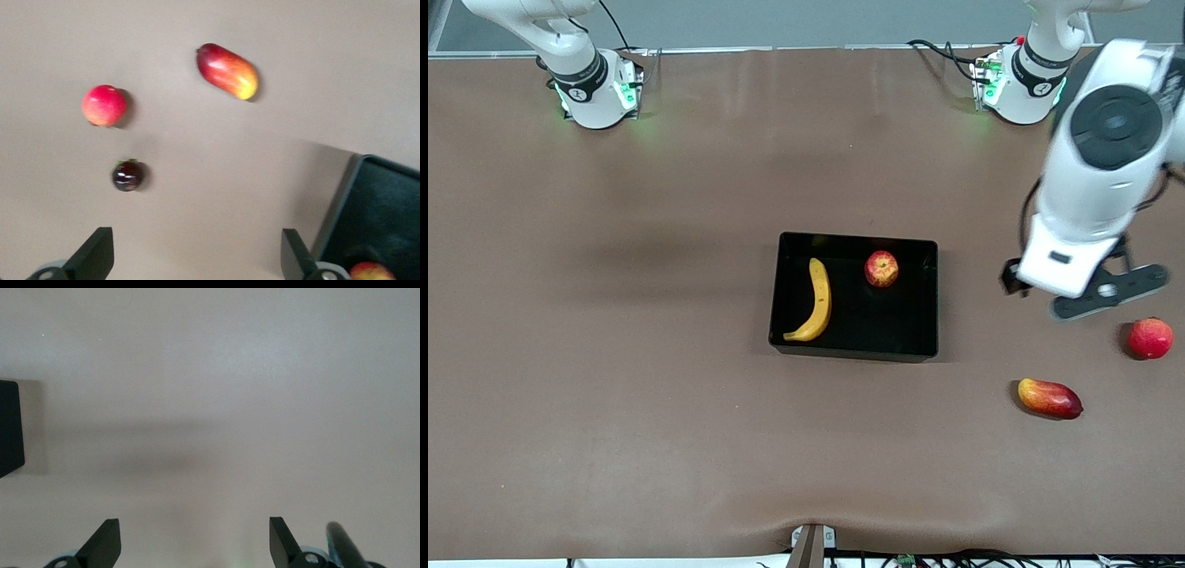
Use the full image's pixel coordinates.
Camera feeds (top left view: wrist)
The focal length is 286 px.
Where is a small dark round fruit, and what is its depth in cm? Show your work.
Pixel: (128, 175)
Opposite edges: (112, 175), (144, 175)
Apparent span = 144 - 112 = 32 px
Physical span: about 6.0 cm
Depth = focal length * physical span / apparent span = 286 * 6.0 / 32 = 53.6 cm
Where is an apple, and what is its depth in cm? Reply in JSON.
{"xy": [372, 274], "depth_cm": 42.3}
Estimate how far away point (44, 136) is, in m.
0.647
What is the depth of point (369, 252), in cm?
46.8
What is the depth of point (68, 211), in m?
0.642
